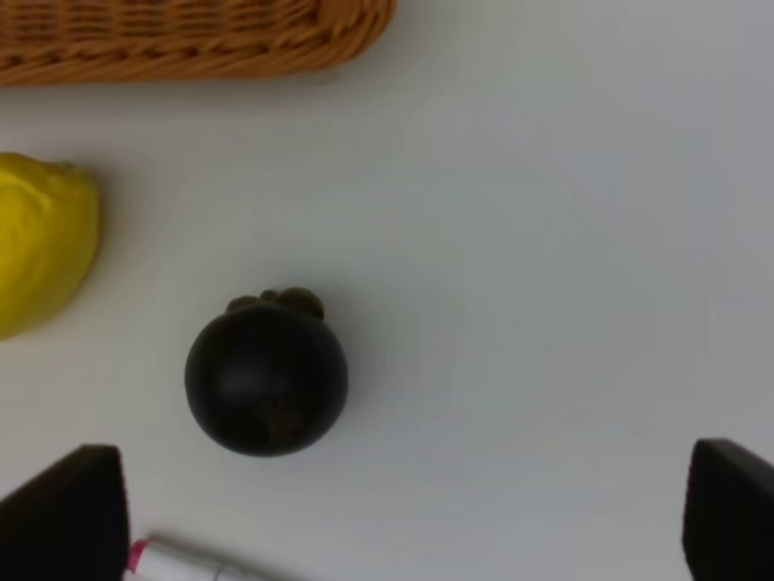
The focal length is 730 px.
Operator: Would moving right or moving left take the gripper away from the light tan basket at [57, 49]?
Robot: right
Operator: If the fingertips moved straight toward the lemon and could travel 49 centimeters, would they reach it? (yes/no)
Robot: Yes
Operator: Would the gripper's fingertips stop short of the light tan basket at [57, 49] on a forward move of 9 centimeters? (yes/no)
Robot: Yes
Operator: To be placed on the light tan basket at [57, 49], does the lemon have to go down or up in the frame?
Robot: up
